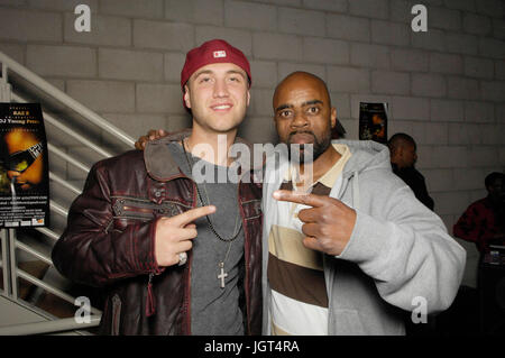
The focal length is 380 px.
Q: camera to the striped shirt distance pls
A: 1022 mm.
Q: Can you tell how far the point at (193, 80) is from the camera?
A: 1154 mm.
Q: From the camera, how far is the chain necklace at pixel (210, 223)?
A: 1051 mm.
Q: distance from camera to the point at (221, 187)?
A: 1106 mm.
